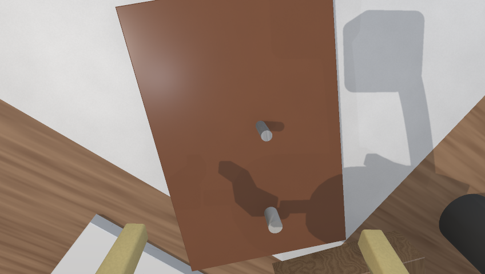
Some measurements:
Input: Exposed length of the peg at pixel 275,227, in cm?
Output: Approximately 1.7 cm.
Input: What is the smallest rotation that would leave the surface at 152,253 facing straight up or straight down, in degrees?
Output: Approximately 89°.
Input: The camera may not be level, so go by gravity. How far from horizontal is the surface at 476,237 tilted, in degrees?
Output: Approximately 83°.
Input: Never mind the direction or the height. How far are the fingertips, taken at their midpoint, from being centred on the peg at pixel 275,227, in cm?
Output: Approximately 4.7 cm.
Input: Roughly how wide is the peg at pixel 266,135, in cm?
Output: Approximately 0.6 cm.
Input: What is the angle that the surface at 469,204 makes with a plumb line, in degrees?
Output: Approximately 6°.
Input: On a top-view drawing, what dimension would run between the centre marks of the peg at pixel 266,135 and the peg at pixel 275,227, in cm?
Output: Approximately 6.6 cm.
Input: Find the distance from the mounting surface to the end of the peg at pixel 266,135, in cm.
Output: Approximately 2.3 cm.
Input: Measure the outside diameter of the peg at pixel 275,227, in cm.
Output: Approximately 0.9 cm.
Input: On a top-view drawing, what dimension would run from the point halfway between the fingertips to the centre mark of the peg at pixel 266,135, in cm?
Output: Approximately 2.8 cm.
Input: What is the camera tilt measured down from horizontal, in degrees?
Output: Approximately 72°.
